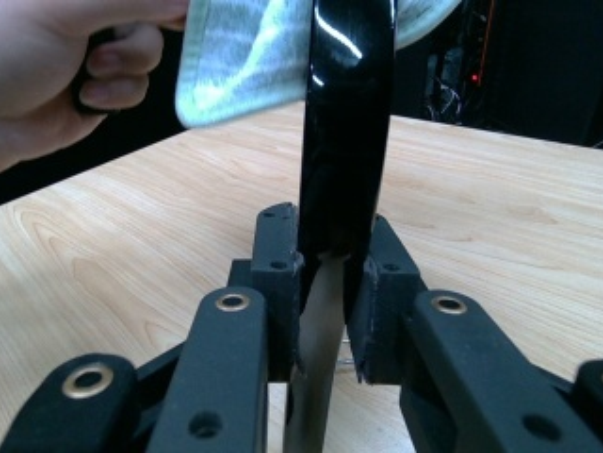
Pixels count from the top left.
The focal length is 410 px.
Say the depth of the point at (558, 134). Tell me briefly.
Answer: About 154 centimeters from the camera.
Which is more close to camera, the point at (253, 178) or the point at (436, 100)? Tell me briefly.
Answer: The point at (253, 178), by the look of it.
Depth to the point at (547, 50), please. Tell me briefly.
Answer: Roughly 149 centimeters from the viewpoint.
